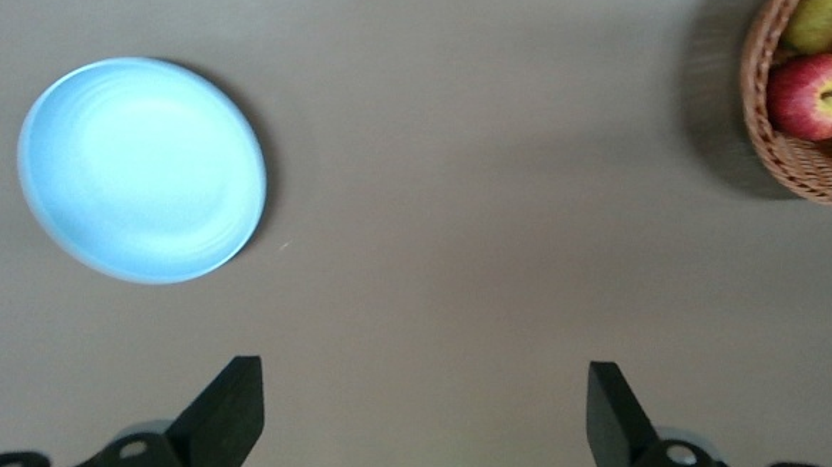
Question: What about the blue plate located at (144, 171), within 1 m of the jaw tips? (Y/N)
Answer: Y

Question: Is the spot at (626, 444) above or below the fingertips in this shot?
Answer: below

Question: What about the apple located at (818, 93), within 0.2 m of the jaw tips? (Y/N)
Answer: N

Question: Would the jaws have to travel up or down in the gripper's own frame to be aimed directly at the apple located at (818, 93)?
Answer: up

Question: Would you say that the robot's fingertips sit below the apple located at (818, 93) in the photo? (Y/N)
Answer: Y

